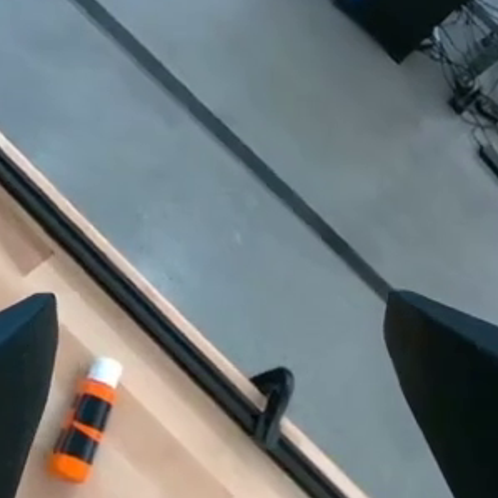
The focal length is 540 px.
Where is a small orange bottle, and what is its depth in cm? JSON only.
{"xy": [80, 420], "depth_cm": 43.7}
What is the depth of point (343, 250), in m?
1.89
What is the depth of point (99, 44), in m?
1.88
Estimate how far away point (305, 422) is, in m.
1.52
